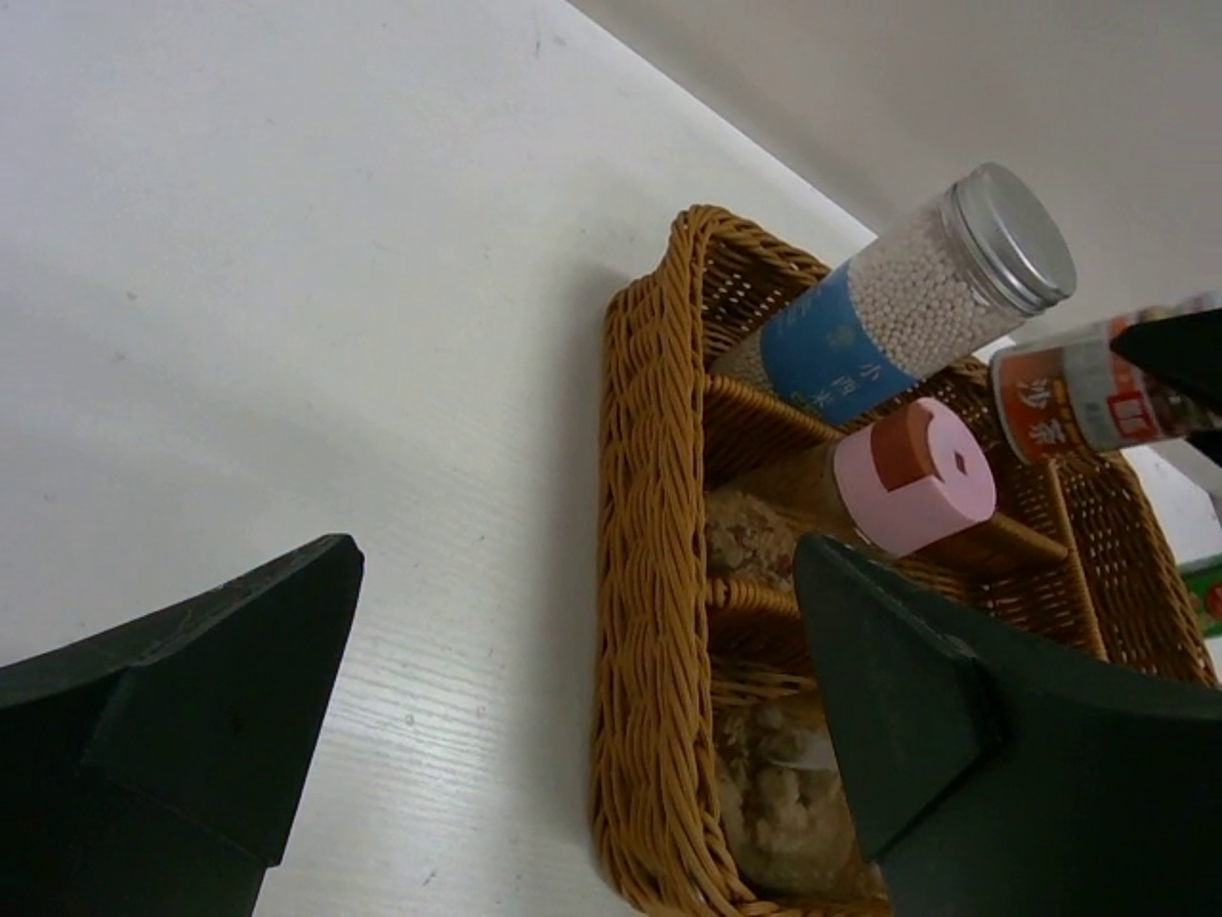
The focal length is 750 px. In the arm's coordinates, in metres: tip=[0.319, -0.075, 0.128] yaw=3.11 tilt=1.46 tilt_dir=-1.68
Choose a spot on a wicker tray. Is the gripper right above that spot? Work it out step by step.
Wicker tray: at (1072, 564)
Where the gripper would land: (375, 685)
Offset right in the image ≈ 0.341 m
Offset up in the image ≈ 0.099 m
Image right, in the arm's axes = (cos(yaw), sin(yaw)) = (cos(3.11), sin(3.11)) = (-1.000, 0.032)
Image up, in the arm's axes = (-sin(yaw), cos(yaw)) = (-0.032, -1.000)
Move = offset right × image right + offset up × image up = 0.341 × (-1.000, 0.032) + 0.099 × (-0.032, -1.000) = (-0.344, -0.088) m
Goal = tip + move = (0.319, -0.075) + (-0.344, -0.088) = (-0.025, -0.163) m
Length of the move = √((-0.344)² + (-0.088)²) = 0.355 m
Lined up (within 0.02 m)? 0.355 ≥ 0.02, so no
